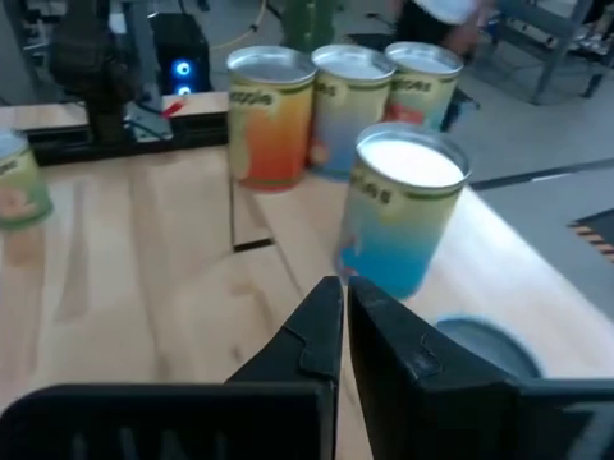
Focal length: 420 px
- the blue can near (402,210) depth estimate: 22.8 cm
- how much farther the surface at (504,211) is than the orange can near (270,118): 161.0 cm
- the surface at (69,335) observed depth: 40.0 cm
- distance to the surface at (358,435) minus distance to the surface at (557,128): -225.8 cm
